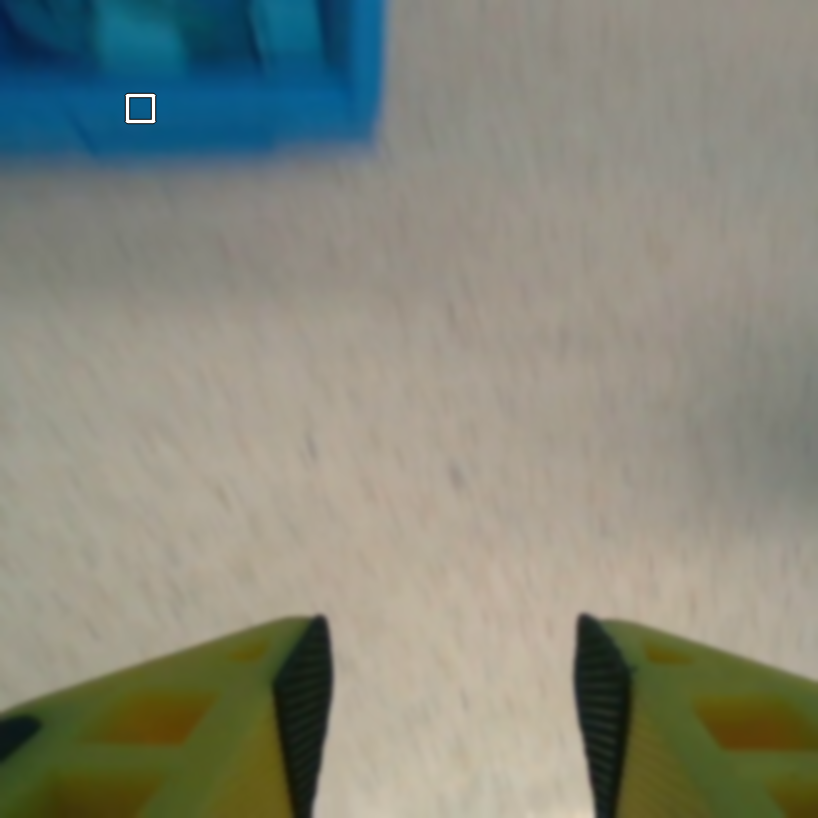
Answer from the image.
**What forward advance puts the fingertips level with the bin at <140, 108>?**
Moving straight along its axis, the tool tip reaches the level of the bin at <140, 108> after 7.3 inches.

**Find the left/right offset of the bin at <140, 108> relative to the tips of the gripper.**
The off-center distance of the bin at <140, 108> from the gripper centerline is 4.4 inches left.

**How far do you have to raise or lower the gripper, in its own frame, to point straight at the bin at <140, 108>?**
In the wrist view, the vertical jog that puts the tool tip in line with the bin at <140, 108> is 2.4 inches up.

